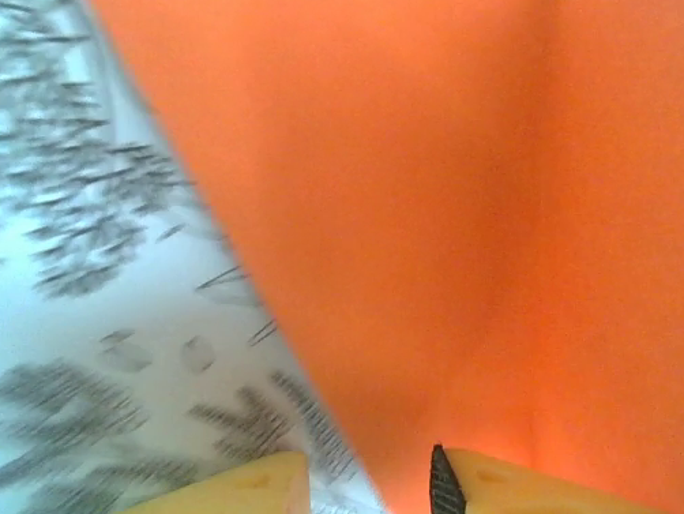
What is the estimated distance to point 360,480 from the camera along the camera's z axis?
0.340 ft

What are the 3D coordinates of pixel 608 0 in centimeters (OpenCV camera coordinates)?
(4.2, -4.0, 8.2)

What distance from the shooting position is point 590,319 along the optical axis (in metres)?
0.095

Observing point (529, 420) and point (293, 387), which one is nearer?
point (293, 387)

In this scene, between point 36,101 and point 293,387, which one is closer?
point 36,101

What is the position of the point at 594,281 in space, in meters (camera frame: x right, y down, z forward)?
(0.045, 0.004, 0.093)

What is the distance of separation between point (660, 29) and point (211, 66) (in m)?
0.062

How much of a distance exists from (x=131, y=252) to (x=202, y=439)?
0.107 feet

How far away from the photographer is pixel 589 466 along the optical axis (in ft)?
0.317

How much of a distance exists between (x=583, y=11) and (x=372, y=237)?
52 mm

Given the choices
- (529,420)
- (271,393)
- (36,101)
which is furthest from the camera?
(529,420)

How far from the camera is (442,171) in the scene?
9.9 cm

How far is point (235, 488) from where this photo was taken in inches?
2.94

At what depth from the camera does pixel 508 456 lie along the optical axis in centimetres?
11.5

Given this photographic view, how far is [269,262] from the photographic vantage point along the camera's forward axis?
86mm

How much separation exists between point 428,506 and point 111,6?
0.106 m

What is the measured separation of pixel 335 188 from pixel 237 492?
49 millimetres

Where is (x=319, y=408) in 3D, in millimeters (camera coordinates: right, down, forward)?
(-4, 27, 96)

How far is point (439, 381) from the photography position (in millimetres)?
105

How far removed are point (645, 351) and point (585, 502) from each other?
27 millimetres

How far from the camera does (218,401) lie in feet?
0.283

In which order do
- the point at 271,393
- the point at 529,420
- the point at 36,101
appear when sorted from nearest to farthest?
the point at 36,101 → the point at 271,393 → the point at 529,420

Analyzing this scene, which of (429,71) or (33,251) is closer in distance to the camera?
(33,251)
